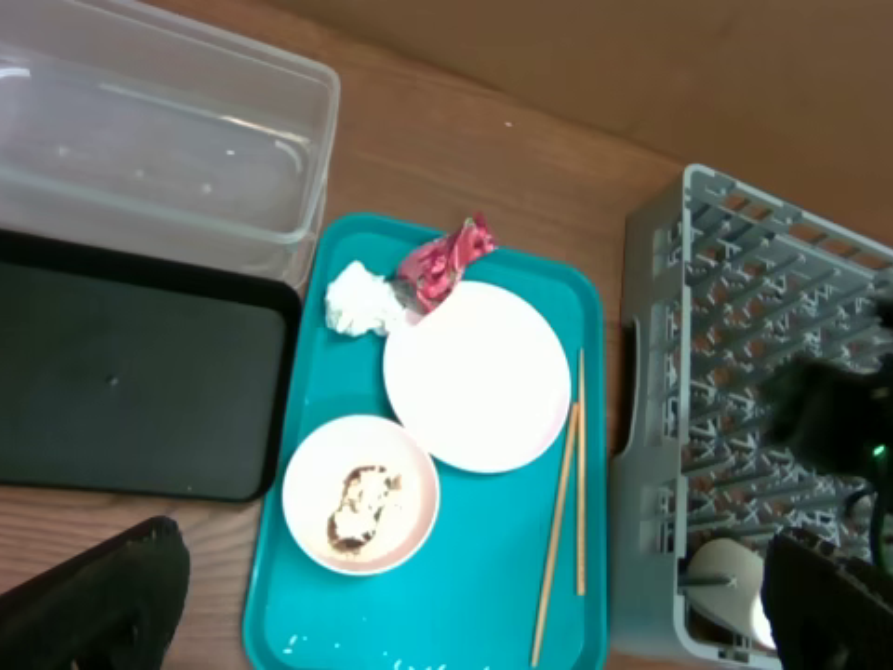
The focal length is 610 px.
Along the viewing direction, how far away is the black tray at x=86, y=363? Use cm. It's 46.8 cm away.
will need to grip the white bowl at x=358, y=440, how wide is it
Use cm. 12.1 cm or so.
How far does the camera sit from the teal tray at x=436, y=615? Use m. It's roughly 0.493 m from the lens.
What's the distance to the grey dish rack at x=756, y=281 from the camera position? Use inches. Approximately 28.5 in.
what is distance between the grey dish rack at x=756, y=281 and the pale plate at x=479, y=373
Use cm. Best guess: 37.4 cm.
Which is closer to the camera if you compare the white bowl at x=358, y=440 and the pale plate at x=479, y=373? The white bowl, by the look of it.
